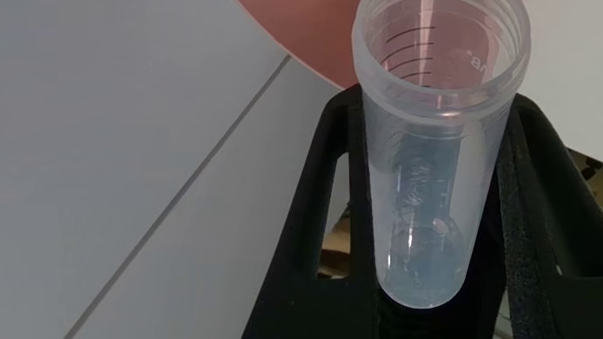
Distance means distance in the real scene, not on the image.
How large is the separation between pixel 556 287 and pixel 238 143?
1.302 ft

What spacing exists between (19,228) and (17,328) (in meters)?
0.073

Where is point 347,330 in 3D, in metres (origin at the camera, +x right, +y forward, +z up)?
(0.006, 0.073, -0.020)

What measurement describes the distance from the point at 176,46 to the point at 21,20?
0.098m

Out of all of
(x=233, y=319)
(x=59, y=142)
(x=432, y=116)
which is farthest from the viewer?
(x=233, y=319)

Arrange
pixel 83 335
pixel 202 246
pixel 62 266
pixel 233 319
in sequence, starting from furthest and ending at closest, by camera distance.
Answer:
pixel 233 319 > pixel 202 246 > pixel 83 335 > pixel 62 266

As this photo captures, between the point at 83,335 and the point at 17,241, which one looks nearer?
the point at 17,241

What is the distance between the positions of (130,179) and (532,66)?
0.261m

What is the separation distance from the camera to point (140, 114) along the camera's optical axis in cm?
36.4

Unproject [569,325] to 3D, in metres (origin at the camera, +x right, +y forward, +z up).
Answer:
(0.034, 0.068, -0.020)

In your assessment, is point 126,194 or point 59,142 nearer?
point 59,142

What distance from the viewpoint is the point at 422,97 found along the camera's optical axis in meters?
0.096

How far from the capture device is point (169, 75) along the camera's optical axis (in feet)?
1.207

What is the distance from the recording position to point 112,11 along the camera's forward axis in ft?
1.030

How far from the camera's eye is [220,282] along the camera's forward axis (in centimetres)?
52.9

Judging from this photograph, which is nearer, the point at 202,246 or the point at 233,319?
the point at 202,246

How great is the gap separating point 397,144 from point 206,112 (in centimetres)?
31.7

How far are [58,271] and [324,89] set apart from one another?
10.82 inches

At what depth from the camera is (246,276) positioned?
56.3 cm

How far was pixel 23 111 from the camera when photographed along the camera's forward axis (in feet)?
0.995

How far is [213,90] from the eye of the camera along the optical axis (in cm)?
40.6

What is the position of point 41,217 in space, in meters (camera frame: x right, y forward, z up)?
(-0.144, 0.344, -0.026)

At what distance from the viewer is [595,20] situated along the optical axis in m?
0.246
